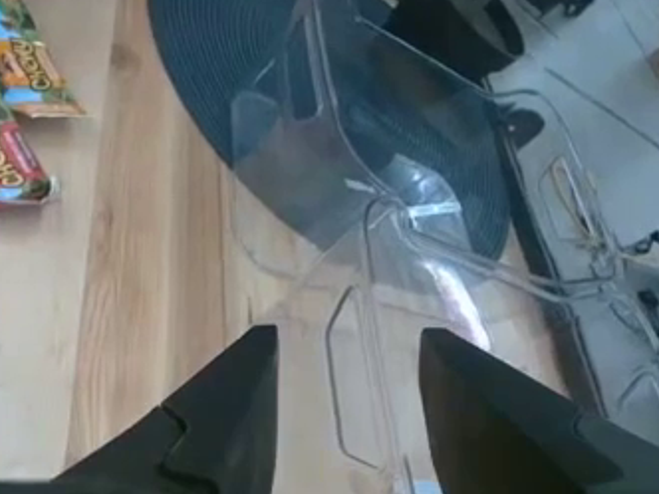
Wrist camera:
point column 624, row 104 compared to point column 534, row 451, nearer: Point column 534, row 451
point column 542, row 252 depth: 23.8 inches
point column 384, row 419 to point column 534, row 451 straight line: 7.0 inches
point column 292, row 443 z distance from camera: 13.0 inches
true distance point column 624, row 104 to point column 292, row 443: 176.5 inches
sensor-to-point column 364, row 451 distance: 9.6 inches
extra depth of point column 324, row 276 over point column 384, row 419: 6.8 inches
